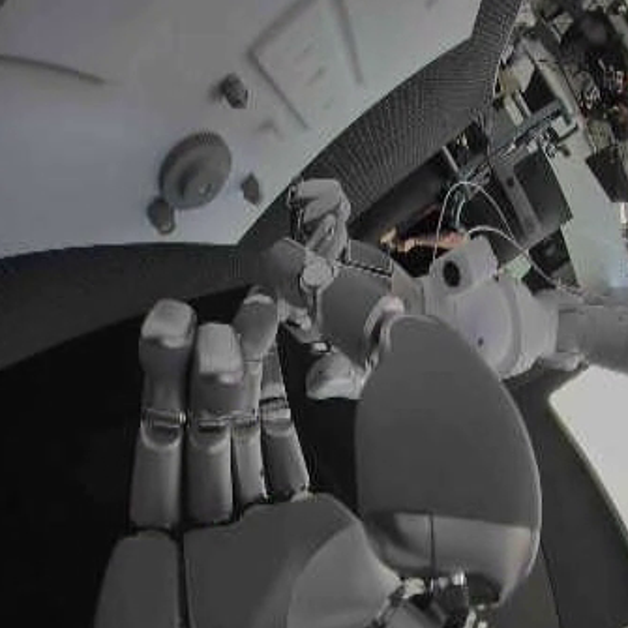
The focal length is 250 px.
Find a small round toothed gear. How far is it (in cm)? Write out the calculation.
Position in the image: (195, 173)
Edges: (195, 135), (195, 207)
Size in the image = 207 - 135 = 72 px
Actual size ≈ 4.6 cm
Distance = focal length · actual size / size in the image = 250 · 4.6 / 72 = 16.0 cm
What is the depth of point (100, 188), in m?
0.120
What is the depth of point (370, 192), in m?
0.534
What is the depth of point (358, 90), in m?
0.197
